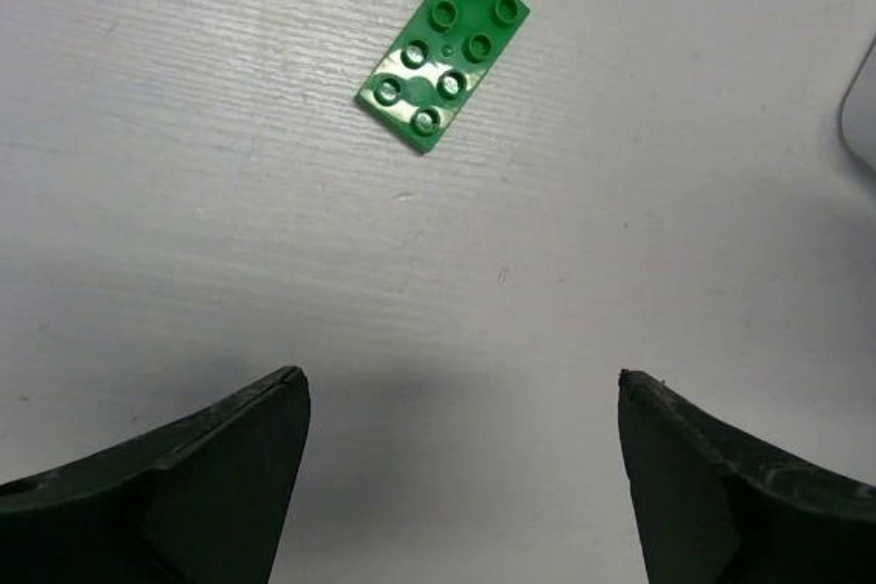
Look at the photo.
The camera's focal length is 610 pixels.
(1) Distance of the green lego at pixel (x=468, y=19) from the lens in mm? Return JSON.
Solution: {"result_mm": 211}
